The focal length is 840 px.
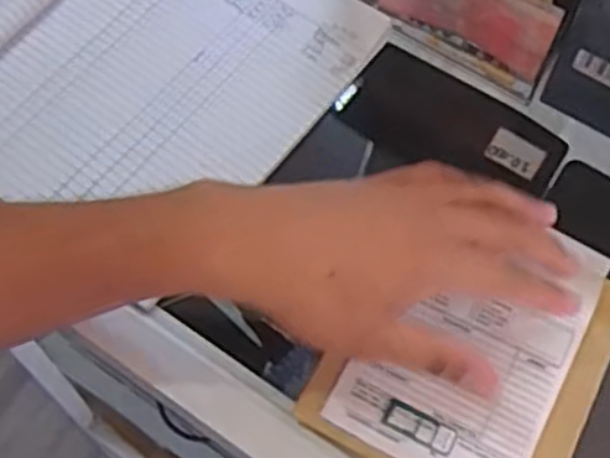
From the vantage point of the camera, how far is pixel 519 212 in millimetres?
392

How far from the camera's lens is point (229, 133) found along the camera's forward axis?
0.526 meters

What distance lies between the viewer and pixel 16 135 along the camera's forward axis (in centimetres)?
50.3

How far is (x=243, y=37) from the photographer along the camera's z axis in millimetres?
545

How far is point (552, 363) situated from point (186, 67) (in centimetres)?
28.3

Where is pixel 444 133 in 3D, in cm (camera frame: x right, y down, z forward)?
(9.9, -6.8, 58.4)

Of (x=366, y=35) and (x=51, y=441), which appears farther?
(x=51, y=441)

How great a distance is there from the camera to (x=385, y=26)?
21.56 inches

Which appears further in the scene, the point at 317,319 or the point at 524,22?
the point at 524,22

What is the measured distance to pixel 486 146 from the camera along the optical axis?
1.919 feet

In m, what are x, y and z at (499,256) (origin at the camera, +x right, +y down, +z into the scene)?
(0.090, 0.013, 0.387)

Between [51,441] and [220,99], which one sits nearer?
[220,99]

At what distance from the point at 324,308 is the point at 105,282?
0.100 m

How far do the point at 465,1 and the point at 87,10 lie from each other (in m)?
0.243

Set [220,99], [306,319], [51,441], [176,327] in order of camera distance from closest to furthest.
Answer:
[306,319] < [176,327] < [220,99] < [51,441]

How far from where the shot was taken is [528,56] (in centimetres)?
53.4

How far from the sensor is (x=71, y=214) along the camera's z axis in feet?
1.295

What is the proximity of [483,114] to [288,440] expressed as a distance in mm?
643

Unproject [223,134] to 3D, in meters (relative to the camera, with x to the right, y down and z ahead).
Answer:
(-0.051, -0.060, 0.525)

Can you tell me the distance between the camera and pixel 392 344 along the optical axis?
0.398 meters

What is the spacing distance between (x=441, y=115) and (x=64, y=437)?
0.992 meters

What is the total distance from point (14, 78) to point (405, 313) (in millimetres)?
292

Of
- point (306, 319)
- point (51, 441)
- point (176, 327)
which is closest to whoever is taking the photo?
point (306, 319)
